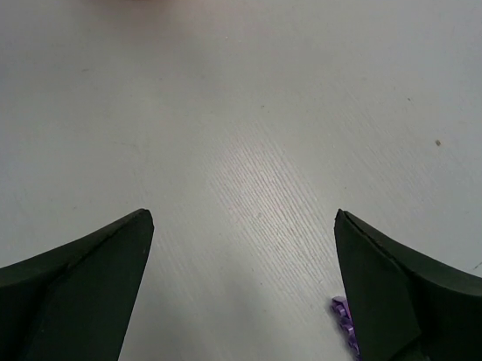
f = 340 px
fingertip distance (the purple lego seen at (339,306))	20 centimetres
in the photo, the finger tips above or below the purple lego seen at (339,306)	above
